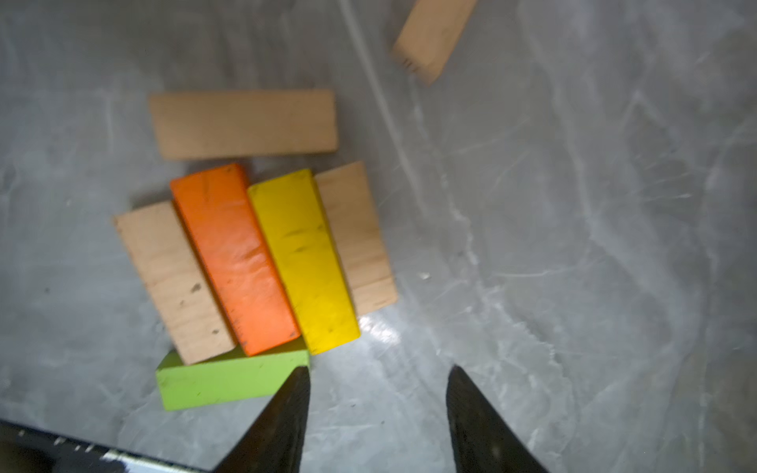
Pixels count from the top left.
Planning a pinch grasp on the orange block at [214, 205]: how wide is it? Answer in a sentence.
The width of the orange block at [214, 205] is 0.030 metres.
Is the breadth of the plain light-wood plank at [343, 183] smaller than 0.01 metres?
no
length the plain light-wood plank at [343, 183] please
Answer in a sentence.
The estimated length of the plain light-wood plank at [343, 183] is 0.074 metres.
Please, the length of the orange block at [214, 205]? Answer in a sentence.
A ruler laid along the orange block at [214, 205] would read about 0.088 metres.
Depth estimate for the plain light-wood plank at [343, 183], please. Answer in a sentence.
The distance from the camera to the plain light-wood plank at [343, 183] is 0.130 metres.
